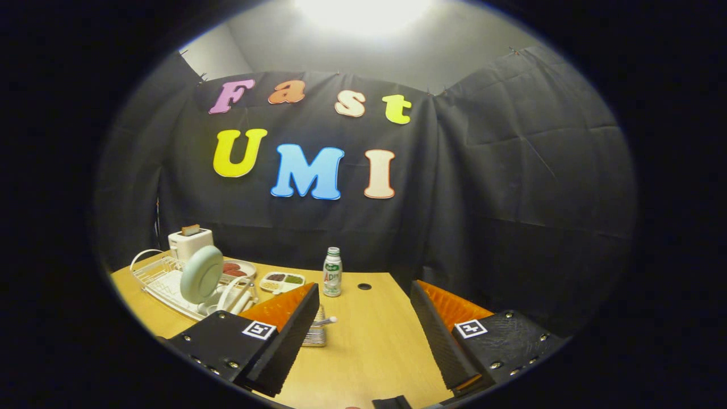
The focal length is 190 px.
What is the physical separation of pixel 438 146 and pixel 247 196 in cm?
110.0

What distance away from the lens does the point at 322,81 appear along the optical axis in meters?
0.845

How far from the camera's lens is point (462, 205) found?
82.8 cm

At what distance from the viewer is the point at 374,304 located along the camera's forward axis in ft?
1.700

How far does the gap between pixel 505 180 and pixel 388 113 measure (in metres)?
0.780

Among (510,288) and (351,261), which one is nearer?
(510,288)

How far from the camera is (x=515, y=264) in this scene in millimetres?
490

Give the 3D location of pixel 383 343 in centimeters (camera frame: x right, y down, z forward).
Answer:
(3.4, 34.0, 31.5)

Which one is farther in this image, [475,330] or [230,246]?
[230,246]

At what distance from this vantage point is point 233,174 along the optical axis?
76.6 cm

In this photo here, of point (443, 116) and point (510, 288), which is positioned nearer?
point (510, 288)

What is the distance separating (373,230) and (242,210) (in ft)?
2.272

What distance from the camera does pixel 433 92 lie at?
3.370 feet

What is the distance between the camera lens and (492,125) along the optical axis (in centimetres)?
62.6

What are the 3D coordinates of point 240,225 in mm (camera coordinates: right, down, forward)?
(-644, 77, 781)

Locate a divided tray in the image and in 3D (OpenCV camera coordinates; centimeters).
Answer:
(282, 280), at (-30.2, 27.7, 56.8)

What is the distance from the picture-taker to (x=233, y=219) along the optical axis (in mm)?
769

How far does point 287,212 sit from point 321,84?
35.13 inches
